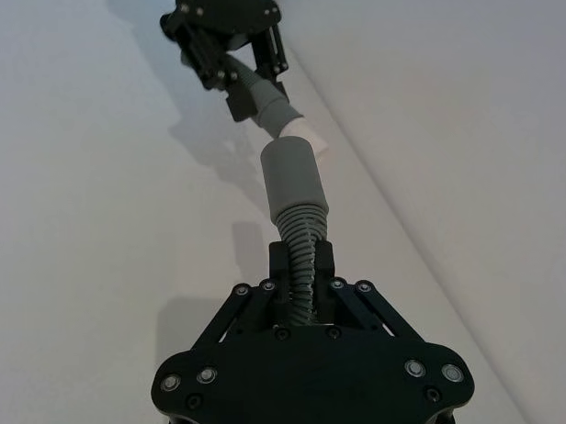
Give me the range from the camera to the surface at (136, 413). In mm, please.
From the lens, the surface at (136, 413) is about 215 mm away.

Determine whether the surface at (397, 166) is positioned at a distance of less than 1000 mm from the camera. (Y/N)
Y

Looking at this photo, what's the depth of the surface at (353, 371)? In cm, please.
The z-distance from the camera to the surface at (353, 371) is 10.7 cm.

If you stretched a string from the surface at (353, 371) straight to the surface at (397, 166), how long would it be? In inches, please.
As the crow flies, the surface at (353, 371) to the surface at (397, 166) is 19.1 in.

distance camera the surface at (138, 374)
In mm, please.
The surface at (138, 374) is at a depth of 229 mm.

